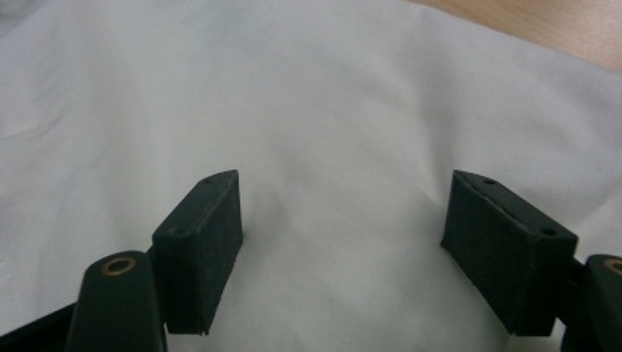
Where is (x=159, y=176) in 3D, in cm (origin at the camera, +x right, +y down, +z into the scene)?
(-5.2, 0.0, 11.9)

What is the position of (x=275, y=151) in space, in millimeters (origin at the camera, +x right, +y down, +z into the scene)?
(-13, -9, 123)

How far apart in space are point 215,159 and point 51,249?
0.188 feet

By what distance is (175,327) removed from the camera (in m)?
0.069

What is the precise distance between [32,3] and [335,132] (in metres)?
0.171

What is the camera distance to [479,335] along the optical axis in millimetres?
91

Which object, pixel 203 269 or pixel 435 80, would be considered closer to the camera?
pixel 203 269

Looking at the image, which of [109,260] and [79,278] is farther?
[79,278]

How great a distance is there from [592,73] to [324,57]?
0.108 m

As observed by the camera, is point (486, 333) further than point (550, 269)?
Yes

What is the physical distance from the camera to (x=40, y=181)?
11.9 cm

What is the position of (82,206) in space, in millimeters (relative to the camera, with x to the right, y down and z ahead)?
(-76, 10, 114)

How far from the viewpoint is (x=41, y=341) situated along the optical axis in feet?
0.199

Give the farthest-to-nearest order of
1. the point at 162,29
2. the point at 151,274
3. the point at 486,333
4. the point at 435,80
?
the point at 162,29
the point at 435,80
the point at 486,333
the point at 151,274

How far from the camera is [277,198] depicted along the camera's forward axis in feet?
0.370

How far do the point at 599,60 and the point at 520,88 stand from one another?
0.135 feet

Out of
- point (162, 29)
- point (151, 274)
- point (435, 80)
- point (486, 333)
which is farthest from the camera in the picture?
point (162, 29)

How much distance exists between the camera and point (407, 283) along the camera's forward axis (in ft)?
0.320

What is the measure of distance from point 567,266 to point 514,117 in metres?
0.080

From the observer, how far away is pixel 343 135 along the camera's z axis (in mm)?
125

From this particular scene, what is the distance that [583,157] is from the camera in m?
0.116

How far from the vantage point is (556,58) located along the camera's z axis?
13.9cm
